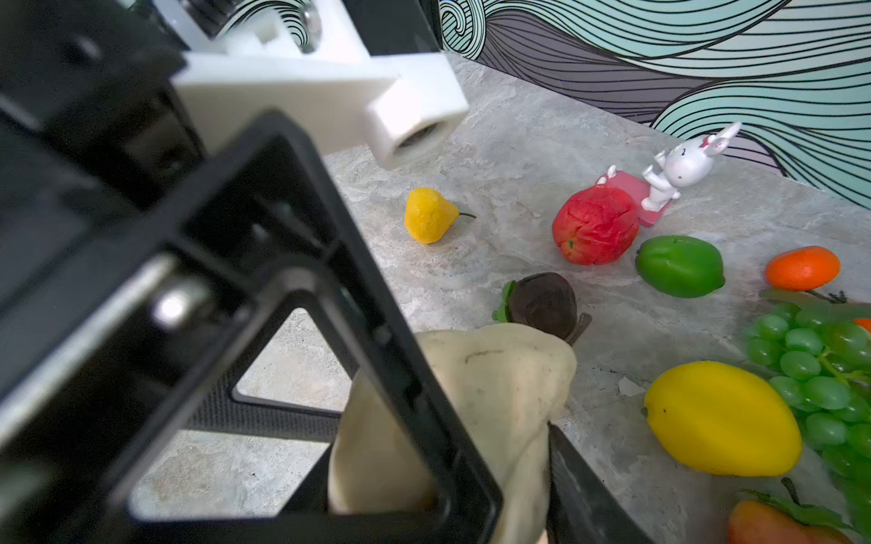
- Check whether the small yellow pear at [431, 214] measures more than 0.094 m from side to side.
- no
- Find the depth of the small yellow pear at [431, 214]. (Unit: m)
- It's roughly 0.320 m from the lens.
